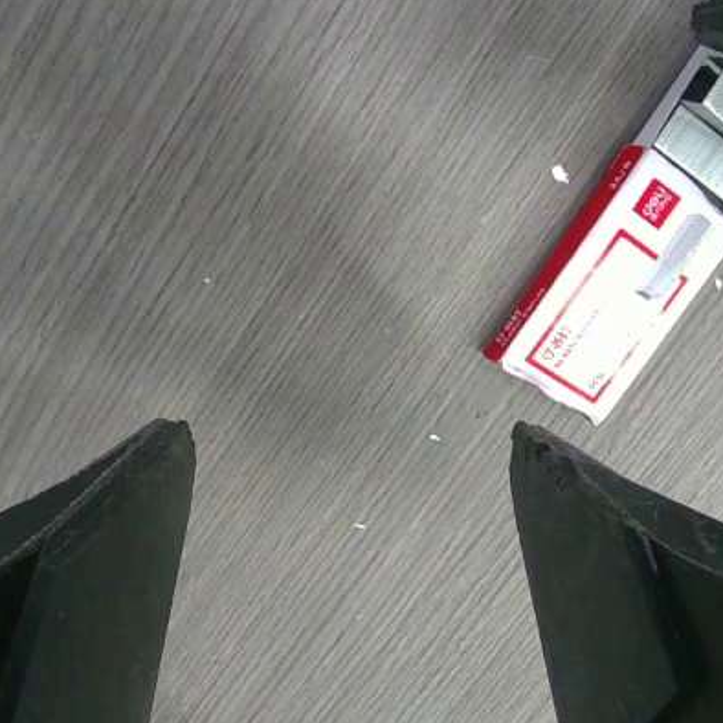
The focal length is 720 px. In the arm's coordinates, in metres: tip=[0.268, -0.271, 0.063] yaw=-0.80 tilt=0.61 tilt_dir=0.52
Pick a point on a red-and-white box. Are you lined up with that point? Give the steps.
Red-and-white box: pixel (650, 239)
Going straight down, the gripper lands at: (319, 366)
Gap right in the image ≈ 0.086 m
Gap up in the image ≈ 0.035 m
Image right, in the arm's axes = (cos(yaw), sin(yaw)) = (cos(-0.80), sin(-0.80)) = (0.697, -0.717)
Image up, in the arm's axes = (-sin(yaw), cos(yaw)) = (0.717, 0.697)
Move = gap right × image right + gap up × image up = 0.086 × (0.697, -0.717) + 0.035 × (0.717, 0.697) = (0.085, -0.037) m
Target = tip + move = (0.268, -0.271) + (0.085, -0.037) = (0.353, -0.308) m
Distance to move = √(0.085² + (-0.037)²) = 0.093 m
Lined up (within 0.02 m)? 0.093 ≥ 0.02, so no
